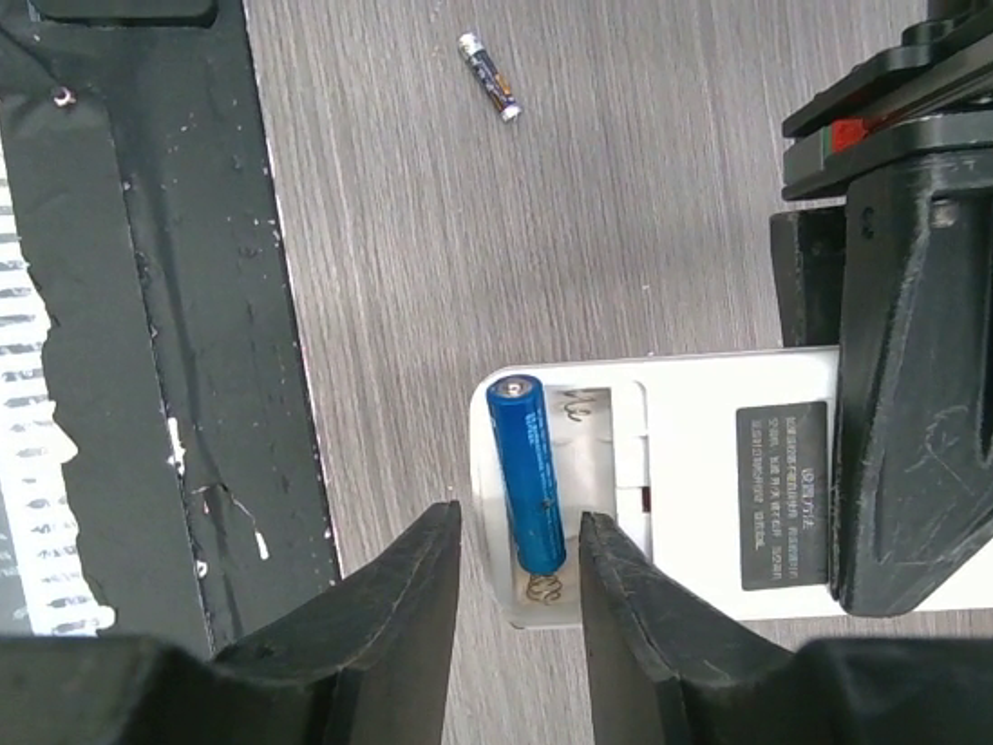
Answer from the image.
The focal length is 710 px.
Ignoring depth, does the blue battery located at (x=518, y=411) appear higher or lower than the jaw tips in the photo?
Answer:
Higher.
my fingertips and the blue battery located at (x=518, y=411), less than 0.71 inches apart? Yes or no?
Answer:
No.
